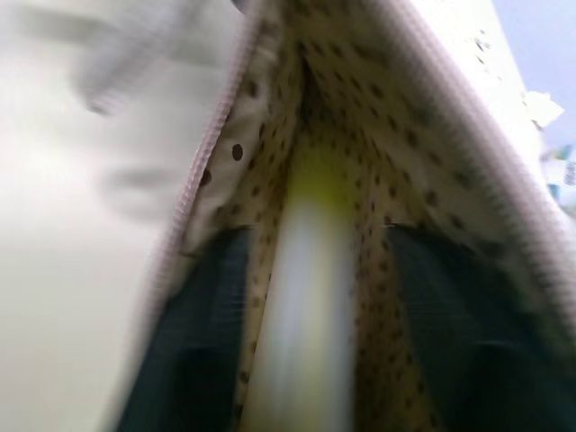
Question: Judging from the image, how far is pixel [219, 243] from pixel [265, 281]?
A) 48 millimeters B) 70 millimeters
Answer: B

Question: What depth would a depth sensor at the camera report for pixel [451, 247]?
A) 81 millimeters B) 753 millimeters C) 359 millimeters D) 171 millimeters
Answer: A

Question: pixel [227, 192] or pixel [526, 292] nearer to camera
A) pixel [526, 292] B) pixel [227, 192]
Answer: A

Question: What's the camera's distance to pixel [219, 243]?
A) 79 millimeters B) 45 millimeters
Answer: A

Question: Which is further off, pixel [265, 281] or pixel [436, 409]?
A) pixel [436, 409] B) pixel [265, 281]
Answer: B

